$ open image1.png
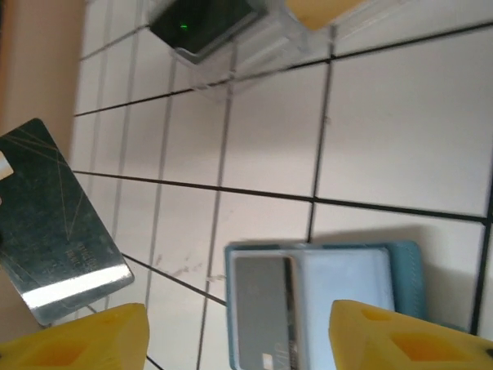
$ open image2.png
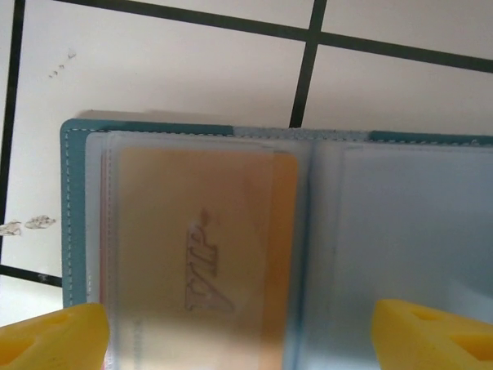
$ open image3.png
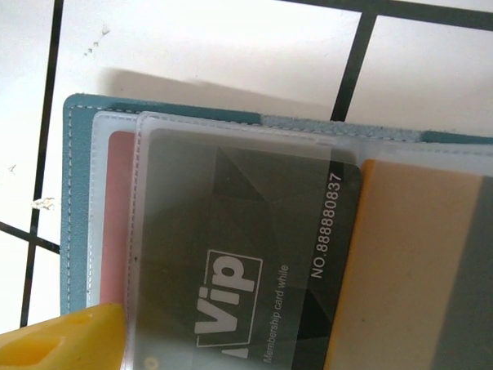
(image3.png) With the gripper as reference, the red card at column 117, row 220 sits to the left.
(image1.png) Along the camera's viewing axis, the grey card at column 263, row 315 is 238 mm out.
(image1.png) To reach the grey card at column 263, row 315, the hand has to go right.
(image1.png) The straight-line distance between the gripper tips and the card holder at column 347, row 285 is 119 mm.
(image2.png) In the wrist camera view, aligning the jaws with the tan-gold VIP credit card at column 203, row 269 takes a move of 11 mm left and 7 mm up.
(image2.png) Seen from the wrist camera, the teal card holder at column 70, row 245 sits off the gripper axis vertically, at 10 mm up.
